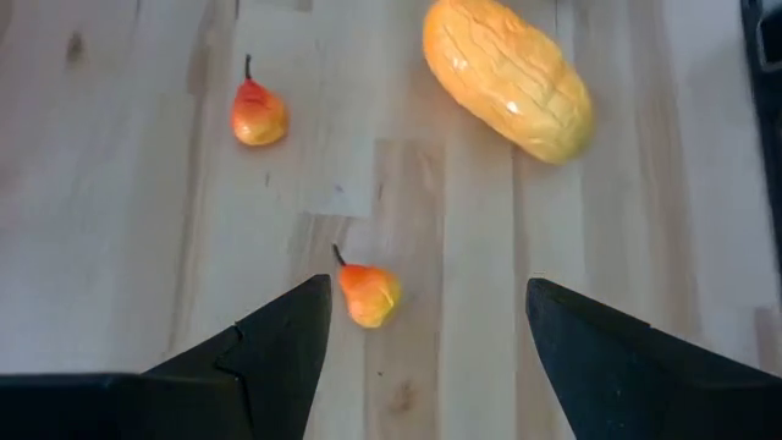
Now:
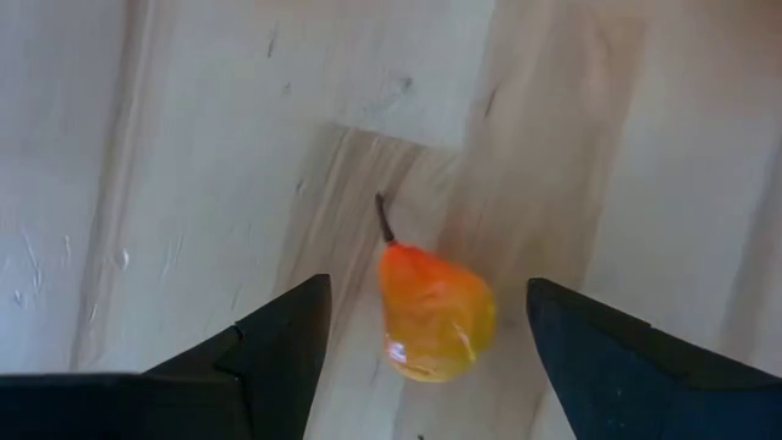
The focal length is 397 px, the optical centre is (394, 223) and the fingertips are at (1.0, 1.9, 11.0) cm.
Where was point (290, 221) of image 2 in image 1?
[289, 266]
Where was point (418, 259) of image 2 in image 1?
[360, 269]
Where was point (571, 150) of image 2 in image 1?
[423, 211]
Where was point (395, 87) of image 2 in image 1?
[333, 191]
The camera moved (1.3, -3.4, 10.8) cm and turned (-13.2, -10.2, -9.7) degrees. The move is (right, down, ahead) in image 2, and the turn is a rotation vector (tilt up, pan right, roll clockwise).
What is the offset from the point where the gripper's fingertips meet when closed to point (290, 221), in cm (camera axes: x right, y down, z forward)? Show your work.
In image 1: (289, 266)
Lens distortion: small
Without the rotation = (289, 266) rotated by (13.2, 10.2, 9.7) degrees = (364, 162)
Shift in x = 364 − 290 = 74 px
Pixels from centre = 364 − 394 = -30 px
Depth = (focal length × move right − pixels from centre × move ahead) / shift = (397 × 1.3 − (-30) × 10.8) / 74 = (516.1 − (-324)) / 74 = 840.1 / 74 = 11.4 cm
Right of the camera = (x − centre x) × depth / focal length = (290 − 394) × 11.4 / 397 = -3.0 cm
Down from the camera = (y − centre y) × depth / focal length = (221 − 223) × 11.4 / 397 = -0.1 cm
From the fingertips = (right, down, depth) − fingertips = (-3.0, -0.1, 11.4) − (1.0, 1.9, 11.0) = (-4.0, -2.0, 0.4) cm
Between the fingers? maybe
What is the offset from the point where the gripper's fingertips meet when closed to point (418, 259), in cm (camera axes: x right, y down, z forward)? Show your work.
In image 1: (360, 269)
Lens distortion: small
Without the rotation = (360, 269) rotated by (13.2, 10.2, 9.7) degrees = (431, 177)
Shift in y = 177 − 259 = -82 px
Pixels from centre = 177 − 223 = -46 px
Depth = (focal length × move down − pixels from centre × move ahead) / shift = (397 × (-3.4) − (-46) × 10.8) / (-82) = (-1349.8 − (-496.8)) / (-82) = -853 / (-82) = 10.4 cm
Right of the camera = (x − centre x) × depth / focal length = (418 − 394) × 10.4 / 397 = 0.6 cm
Down from the camera = (y − centre y) × depth / focal length = (259 − 223) × 10.4 / 397 = 0.9 cm
From the fingertips = (right, down, depth) − fingertips = (0.6, 0.9, 10.4) − (1.0, 1.9, 11.0) = (-0.4, -1.0, -0.6) cm
Between the fingers? maybe
